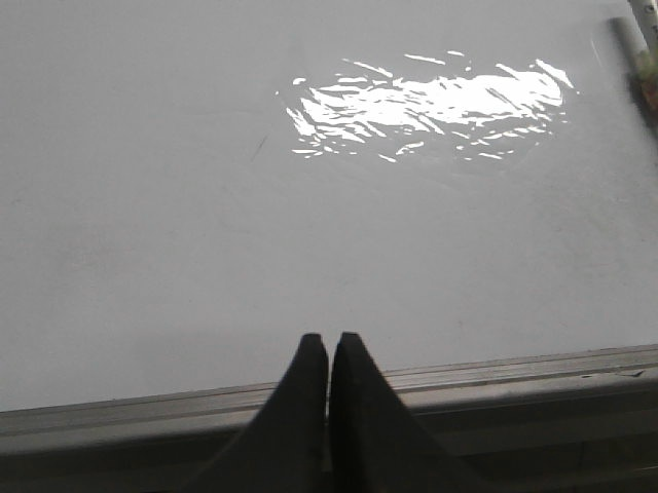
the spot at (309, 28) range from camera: 11.7 inches
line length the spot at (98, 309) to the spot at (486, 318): 7.4 inches
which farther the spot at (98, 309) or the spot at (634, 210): the spot at (634, 210)
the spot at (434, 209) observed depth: 10.7 inches
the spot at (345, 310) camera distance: 9.9 inches
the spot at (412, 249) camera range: 10.4 inches
